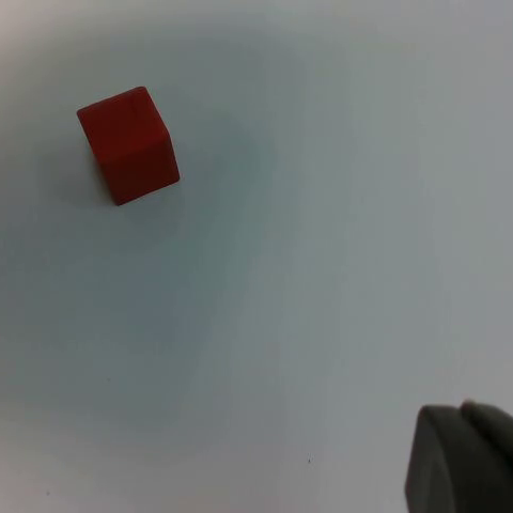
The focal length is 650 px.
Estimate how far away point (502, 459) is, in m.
0.098
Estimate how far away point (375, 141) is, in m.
0.461
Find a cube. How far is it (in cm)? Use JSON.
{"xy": [125, 130], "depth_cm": 41.7}
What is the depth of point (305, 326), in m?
0.401
